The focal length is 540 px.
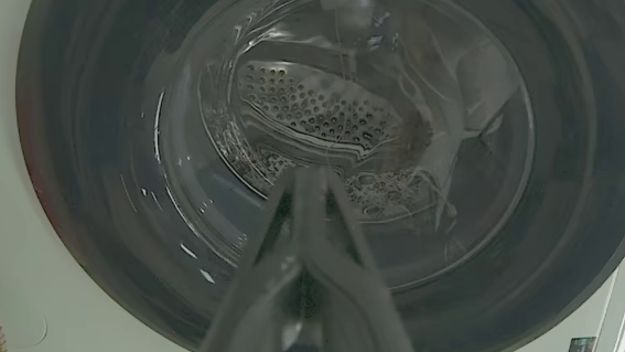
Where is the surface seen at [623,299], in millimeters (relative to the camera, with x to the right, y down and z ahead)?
(323, 129, 563)

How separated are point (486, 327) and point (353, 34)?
0.299m

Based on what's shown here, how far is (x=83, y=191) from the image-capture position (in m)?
0.463

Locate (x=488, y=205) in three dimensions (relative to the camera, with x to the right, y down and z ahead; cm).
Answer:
(15.9, 2.7, 48.9)

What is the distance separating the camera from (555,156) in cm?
43.4

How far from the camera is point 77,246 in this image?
49.2 cm

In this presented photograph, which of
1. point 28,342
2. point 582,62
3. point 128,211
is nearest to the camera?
point 582,62

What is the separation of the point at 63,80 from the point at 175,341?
0.283 m

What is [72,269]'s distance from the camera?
549 mm

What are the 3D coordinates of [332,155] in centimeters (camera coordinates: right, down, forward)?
(1.9, -1.9, 51.0)

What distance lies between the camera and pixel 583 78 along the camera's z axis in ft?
1.288

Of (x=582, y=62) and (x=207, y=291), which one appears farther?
(x=207, y=291)

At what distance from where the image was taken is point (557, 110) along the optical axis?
41.5 centimetres

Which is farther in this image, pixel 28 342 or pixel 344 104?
pixel 28 342

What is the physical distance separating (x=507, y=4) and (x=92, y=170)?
1.165 feet

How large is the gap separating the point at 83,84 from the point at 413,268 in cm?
34.4

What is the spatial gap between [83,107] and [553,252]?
413 millimetres

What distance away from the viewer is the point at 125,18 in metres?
0.394

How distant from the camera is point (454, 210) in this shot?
1.663 ft

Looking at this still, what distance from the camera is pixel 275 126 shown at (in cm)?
50.1

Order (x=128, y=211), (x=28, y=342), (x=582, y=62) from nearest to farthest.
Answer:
(x=582, y=62) < (x=128, y=211) < (x=28, y=342)

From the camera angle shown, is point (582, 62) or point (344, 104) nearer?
point (582, 62)

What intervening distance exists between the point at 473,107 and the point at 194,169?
0.836ft
